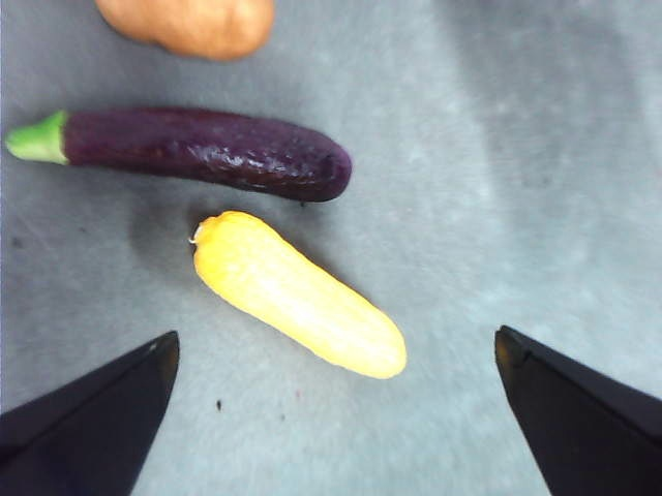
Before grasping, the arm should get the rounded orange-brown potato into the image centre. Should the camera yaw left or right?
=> left
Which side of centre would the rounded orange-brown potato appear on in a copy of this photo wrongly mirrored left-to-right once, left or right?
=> right
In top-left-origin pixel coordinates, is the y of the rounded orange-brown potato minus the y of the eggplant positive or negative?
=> negative
